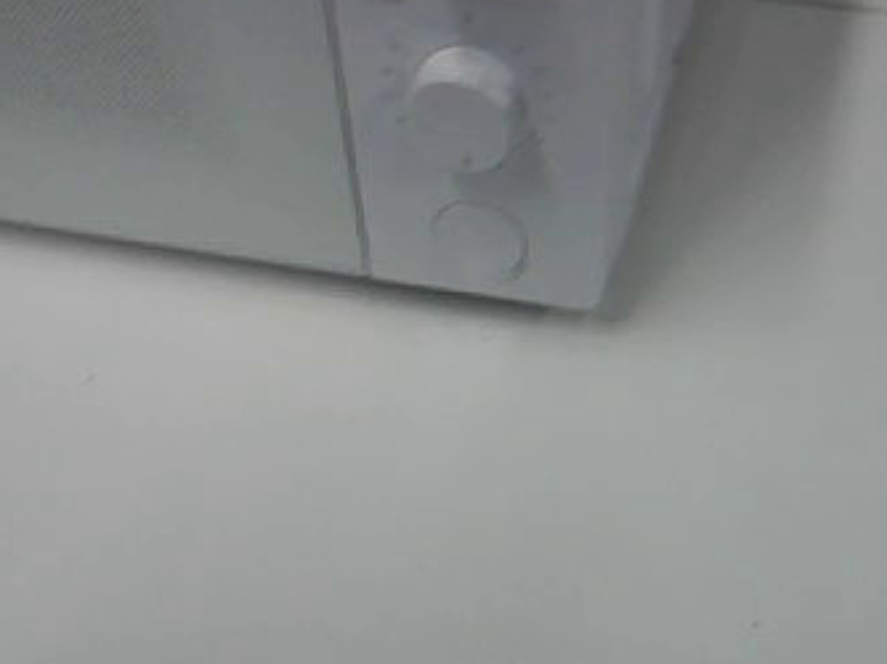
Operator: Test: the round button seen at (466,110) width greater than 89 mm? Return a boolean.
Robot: False
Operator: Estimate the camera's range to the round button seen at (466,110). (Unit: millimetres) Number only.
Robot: 431
